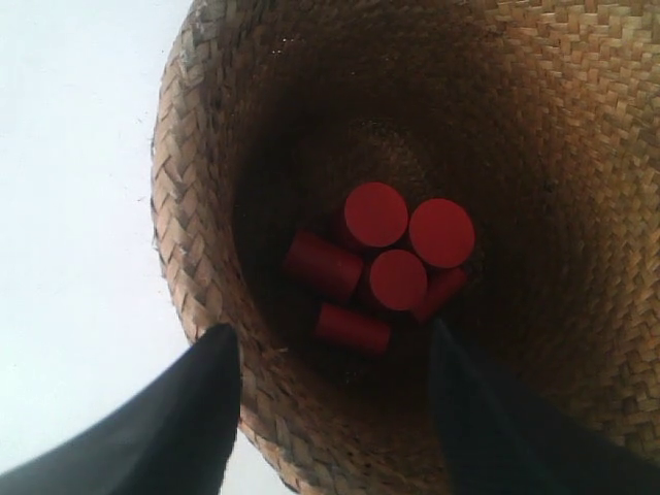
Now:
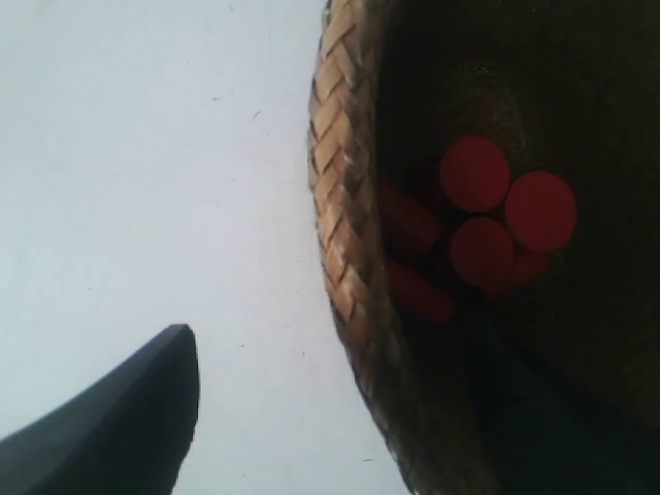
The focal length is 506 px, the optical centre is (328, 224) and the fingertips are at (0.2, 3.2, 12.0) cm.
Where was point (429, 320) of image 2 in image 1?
[370, 350]
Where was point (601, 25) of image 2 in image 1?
[441, 73]
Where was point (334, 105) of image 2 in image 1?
[166, 214]
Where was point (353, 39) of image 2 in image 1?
[171, 165]
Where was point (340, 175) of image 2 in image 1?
[180, 263]
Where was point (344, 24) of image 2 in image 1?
[163, 155]
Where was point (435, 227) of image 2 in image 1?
[355, 265]
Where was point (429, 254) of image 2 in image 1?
[355, 292]
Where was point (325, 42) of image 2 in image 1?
[153, 170]
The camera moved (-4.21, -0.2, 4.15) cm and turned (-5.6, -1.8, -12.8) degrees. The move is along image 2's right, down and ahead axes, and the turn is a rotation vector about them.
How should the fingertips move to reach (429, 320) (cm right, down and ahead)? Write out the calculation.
In image 1: (370, 350)
Lens distortion: small
Corrected for the turn = (370, 350) rotated by (5.6, 1.8, 12.8) degrees = (362, 307)
Disparity in x = 362 - 429 = -67 px
Pixels from centre = 362 - 328 = 34 px
Depth = (focal length × move right - pixels from centre × move ahead) / disparity = (506 × (-4.21) - 34 × 4.15) / (-67) = (-2130.26 - 141.1) / (-67) = -2271.36 / (-67) = 33.9 cm
Right of the camera = (x - centre x) × depth / focal length = (429 - 328) × 33.9 / 506 = 6.8 cm
Down from the camera = (y - centre y) × depth / focal length = (320 - 224) × 33.9 / 506 = 6.4 cm
From the fingertips = (right, down, depth) - fingertips = (6.8, 6.4, 33.9) - (0.2, 3.2, 12.0) = (6.6, 3.2, 21.9) cm
Between the fingers? no
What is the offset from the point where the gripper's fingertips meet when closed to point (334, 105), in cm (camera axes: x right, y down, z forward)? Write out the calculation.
In image 1: (166, 214)
Lens distortion: small
Corrected for the turn = (166, 214) rotated by (5.6, 1.8, 12.8) degrees = (193, 131)
Disparity in x = 193 - 334 = -141 px
Pixels from centre = 193 - 328 = -135 px
Depth = (focal length × move right - pixels from centre × move ahead) / disparity = (506 × (-4.21) - (-135) × 4.15) / (-141) = (-2130.26 - (-560.25)) / (-141) = -1570.01 / (-141) = 11.1 cm
Right of the camera = (x - centre x) × depth / focal length = (334 - 328) × 11.1 / 506 = 0.1 cm
Down from the camera = (y - centre y) × depth / focal length = (105 - 224) × 11.1 / 506 = -2.6 cm
From the fingertips = (right, down, depth) - fingertips = (0.1, -2.6, 11.1) - (0.2, 3.2, 12.0) = (-0.1, -5.8, -0.9) cm
Between the fingers? no
